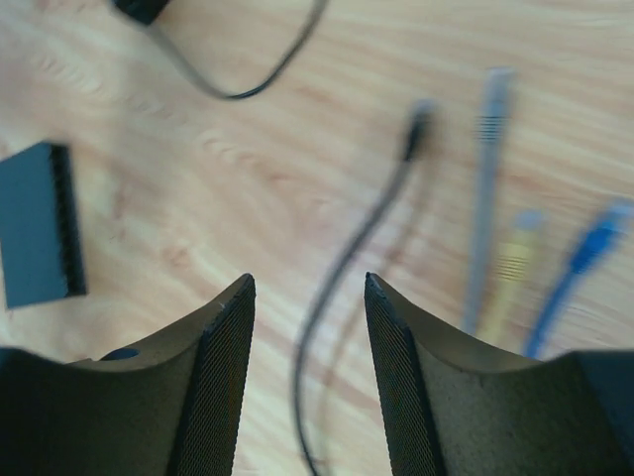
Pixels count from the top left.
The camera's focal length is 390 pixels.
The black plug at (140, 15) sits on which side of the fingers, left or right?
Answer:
Left, judging by the image.
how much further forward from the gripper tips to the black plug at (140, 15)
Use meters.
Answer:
0.277 m ahead.
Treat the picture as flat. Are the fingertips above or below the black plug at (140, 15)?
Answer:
In the picture, the fingertips are below the black plug at (140, 15).
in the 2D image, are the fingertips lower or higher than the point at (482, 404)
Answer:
In the 2D image, the fingertips appear higher than the point at (482, 404).
